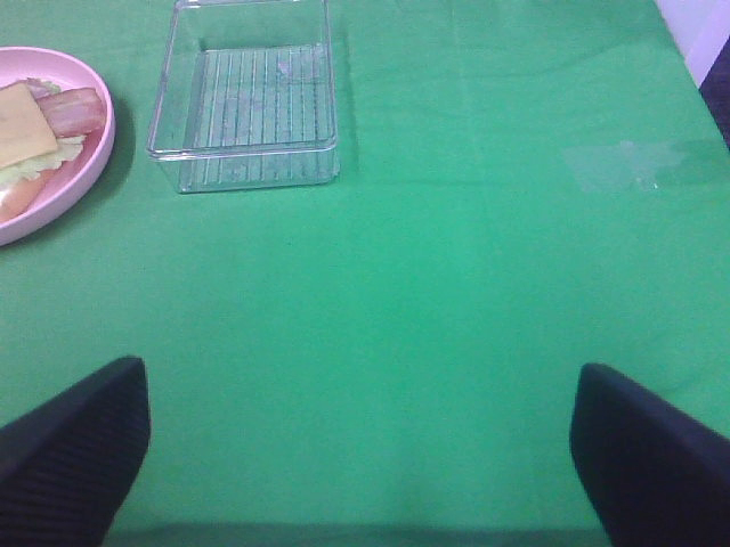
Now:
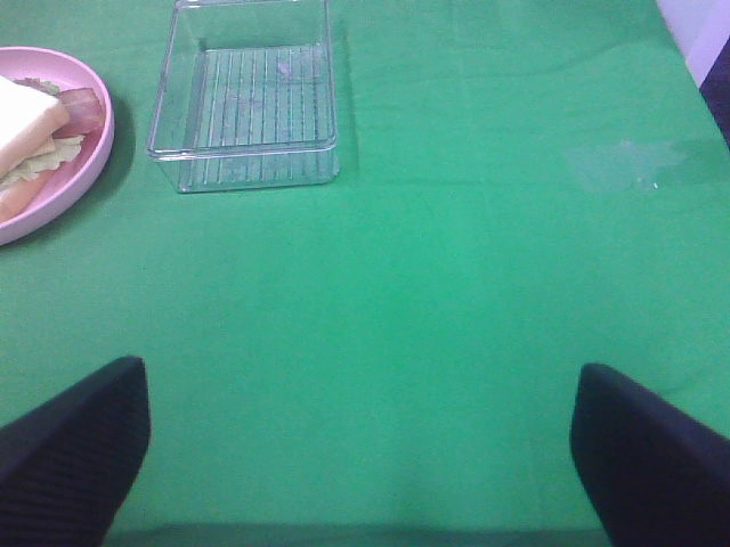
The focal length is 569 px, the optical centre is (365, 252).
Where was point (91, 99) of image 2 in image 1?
[93, 99]
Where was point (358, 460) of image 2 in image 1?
[358, 461]
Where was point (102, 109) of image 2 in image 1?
[103, 109]
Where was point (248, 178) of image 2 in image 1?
[248, 178]
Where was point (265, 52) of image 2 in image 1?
[265, 53]
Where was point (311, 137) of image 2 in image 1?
[312, 137]
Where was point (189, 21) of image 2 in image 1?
[189, 21]
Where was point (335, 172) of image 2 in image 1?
[336, 172]
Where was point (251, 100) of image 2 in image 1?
[251, 101]
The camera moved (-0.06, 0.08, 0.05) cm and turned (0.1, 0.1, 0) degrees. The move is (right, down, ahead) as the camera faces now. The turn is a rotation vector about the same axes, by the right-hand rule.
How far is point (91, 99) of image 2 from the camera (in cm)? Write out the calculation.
Match in image 1: (93, 99)
Lens distortion: small
With the camera's turn undone = (93, 99) rotated by (-0.1, -0.1, 0) degrees = (92, 100)
Parallax in x = 92 − 91 = 1 px, too small to triangulate
Depth by eye ≈ 44.6 cm
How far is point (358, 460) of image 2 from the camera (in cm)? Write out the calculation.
Match in image 1: (358, 461)
Lens distortion: small
With the camera's turn undone = (358, 461) rotated by (-0.1, -0.1, 0) degrees = (357, 462)
Parallax in y = 462 − 460 = 2 px, too small to triangulate
Depth by eye ≈ 31.7 cm
